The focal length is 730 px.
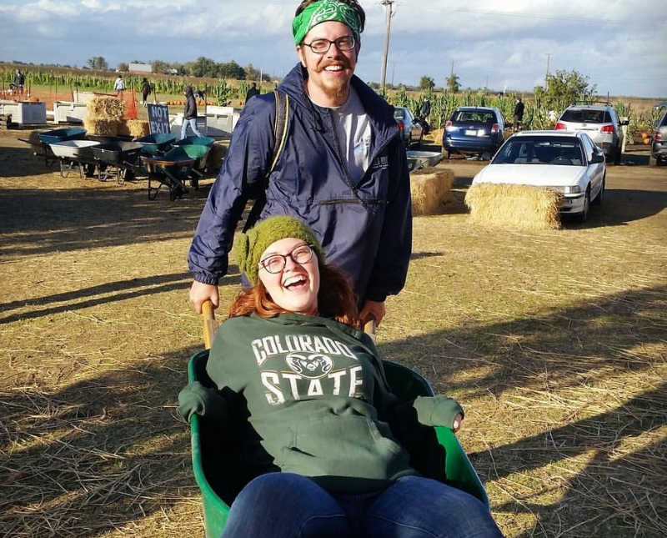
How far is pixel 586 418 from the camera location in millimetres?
4426

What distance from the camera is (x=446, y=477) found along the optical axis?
2.12 m

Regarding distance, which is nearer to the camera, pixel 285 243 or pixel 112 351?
pixel 285 243

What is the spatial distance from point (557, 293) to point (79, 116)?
86.3 feet

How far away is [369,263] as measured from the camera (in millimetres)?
2980

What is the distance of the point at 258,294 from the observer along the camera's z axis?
97.8 inches

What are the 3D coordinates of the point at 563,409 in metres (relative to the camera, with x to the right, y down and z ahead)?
(1.44, 0.88, 4.54)

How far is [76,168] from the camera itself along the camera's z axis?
1547cm

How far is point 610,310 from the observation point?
267 inches

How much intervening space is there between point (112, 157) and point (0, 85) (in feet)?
158

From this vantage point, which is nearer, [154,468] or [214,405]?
[214,405]

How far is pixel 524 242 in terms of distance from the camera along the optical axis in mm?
10164

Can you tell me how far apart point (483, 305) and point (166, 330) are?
2.91 m

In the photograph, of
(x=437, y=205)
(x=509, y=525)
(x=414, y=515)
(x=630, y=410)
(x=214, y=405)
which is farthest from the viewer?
(x=437, y=205)

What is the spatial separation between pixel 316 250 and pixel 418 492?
3.32ft

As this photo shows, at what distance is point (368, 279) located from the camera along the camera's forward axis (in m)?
3.10

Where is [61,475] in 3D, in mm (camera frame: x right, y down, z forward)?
(-1306, 988, 3484)

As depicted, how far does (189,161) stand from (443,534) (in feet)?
38.9

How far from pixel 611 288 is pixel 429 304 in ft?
7.34

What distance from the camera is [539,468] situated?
376 centimetres

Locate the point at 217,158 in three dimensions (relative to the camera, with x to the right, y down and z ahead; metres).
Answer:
(-2.53, -2.41, 15.82)

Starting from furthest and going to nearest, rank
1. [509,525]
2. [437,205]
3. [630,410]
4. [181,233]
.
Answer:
[437,205] → [181,233] → [630,410] → [509,525]

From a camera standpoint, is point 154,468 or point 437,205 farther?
point 437,205
